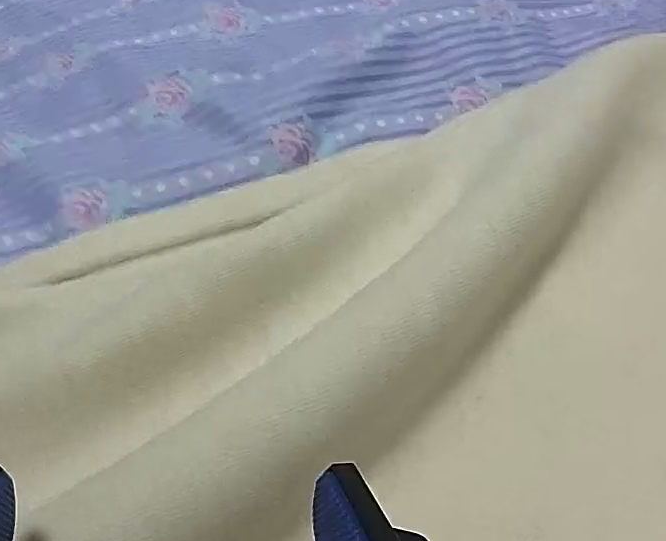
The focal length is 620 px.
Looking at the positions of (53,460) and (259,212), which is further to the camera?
(259,212)

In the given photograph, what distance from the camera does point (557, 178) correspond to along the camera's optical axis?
20.9cm

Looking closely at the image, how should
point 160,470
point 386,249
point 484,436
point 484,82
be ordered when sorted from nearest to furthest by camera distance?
point 160,470, point 484,436, point 386,249, point 484,82

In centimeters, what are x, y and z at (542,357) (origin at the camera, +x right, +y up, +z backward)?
(6.9, -2.6, -19.0)

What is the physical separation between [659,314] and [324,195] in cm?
12.7

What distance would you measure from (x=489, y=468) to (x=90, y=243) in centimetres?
15.8

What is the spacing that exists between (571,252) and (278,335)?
0.365 feet

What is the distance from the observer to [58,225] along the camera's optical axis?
0.733 feet

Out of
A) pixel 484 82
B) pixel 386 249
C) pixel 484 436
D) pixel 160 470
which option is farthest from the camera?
pixel 484 82

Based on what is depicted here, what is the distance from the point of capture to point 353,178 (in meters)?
0.206

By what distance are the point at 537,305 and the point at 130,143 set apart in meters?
0.174

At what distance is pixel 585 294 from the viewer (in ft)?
0.668

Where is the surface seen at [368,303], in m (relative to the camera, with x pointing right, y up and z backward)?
(0.011, -0.009, -0.181)

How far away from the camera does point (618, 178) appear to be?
0.232m

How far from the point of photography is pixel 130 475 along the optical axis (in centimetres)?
15.5

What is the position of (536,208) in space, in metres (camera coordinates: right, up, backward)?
(0.070, 0.021, -0.201)

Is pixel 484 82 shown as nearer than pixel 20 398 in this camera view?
No

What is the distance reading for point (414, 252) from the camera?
0.192 m

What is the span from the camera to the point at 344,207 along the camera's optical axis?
0.654 feet

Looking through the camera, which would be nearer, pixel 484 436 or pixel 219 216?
pixel 484 436

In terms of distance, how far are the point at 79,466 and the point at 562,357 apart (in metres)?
0.155

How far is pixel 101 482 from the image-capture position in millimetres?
155

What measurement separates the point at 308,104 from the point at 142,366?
0.137m
